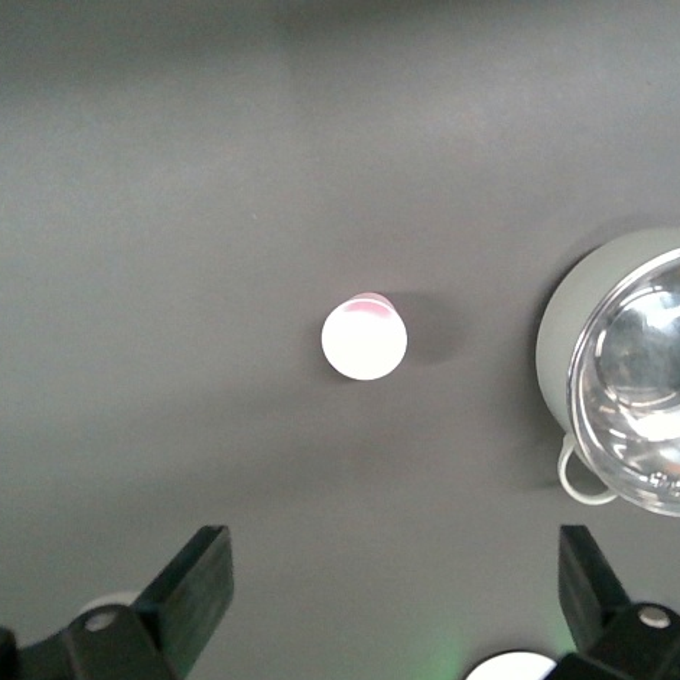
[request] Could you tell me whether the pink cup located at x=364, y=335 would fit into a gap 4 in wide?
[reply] Yes.
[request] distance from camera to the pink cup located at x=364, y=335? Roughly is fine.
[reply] It's about 50 cm away.
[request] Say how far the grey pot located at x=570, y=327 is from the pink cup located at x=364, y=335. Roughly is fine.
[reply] Roughly 18 cm in a straight line.
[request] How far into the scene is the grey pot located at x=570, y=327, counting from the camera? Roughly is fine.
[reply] About 50 cm.
